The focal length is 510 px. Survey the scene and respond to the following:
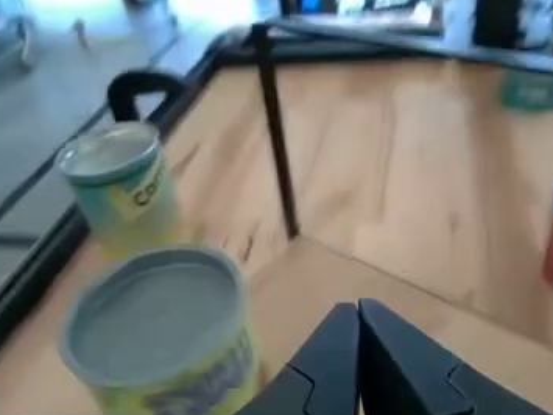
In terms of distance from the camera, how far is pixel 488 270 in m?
0.337

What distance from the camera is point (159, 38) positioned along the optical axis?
3.567 meters

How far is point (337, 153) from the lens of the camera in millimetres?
487

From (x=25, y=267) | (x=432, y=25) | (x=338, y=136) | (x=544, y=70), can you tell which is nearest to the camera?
(x=544, y=70)

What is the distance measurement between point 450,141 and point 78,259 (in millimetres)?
348

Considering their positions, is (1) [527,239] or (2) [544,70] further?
(1) [527,239]

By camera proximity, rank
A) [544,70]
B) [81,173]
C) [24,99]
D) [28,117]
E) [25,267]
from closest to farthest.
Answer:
[544,70]
[81,173]
[25,267]
[28,117]
[24,99]

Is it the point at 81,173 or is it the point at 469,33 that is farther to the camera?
the point at 469,33

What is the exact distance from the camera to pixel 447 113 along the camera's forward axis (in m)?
0.519

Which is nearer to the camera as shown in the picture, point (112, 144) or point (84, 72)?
point (112, 144)

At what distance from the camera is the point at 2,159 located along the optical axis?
8.264 ft

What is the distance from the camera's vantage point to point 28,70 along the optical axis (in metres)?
3.489

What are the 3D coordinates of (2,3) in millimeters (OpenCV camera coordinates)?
(-2145, -1592, 4165)

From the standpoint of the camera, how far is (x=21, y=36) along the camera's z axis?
3846 millimetres

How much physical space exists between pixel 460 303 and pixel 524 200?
123 millimetres

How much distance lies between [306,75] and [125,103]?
22.3 cm

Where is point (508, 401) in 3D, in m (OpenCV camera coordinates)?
(0.029, 0.024, 0.060)

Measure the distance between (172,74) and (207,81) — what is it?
0.070 meters

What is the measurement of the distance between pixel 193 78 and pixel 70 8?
4.234m

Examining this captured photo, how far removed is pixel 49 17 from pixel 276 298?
4591 millimetres

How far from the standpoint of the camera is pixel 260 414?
2.32 inches

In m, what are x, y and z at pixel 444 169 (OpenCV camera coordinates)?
(0.149, -0.034, 0.441)

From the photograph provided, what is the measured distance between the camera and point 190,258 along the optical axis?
204 mm
